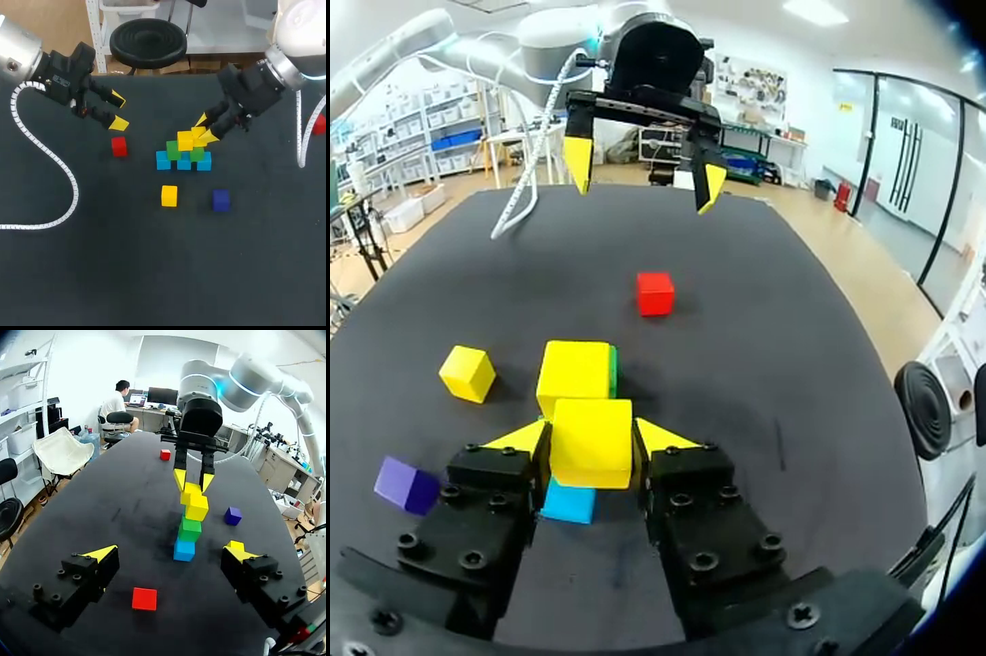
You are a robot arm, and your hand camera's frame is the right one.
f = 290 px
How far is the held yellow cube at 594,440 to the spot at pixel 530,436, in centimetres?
2.2
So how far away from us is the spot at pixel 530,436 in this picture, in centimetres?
8.2
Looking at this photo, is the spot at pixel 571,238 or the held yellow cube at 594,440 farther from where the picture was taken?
spot at pixel 571,238
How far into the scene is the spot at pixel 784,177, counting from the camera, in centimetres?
371.7
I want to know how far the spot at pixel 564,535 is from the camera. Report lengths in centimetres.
13.4
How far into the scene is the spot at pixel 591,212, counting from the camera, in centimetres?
43.6
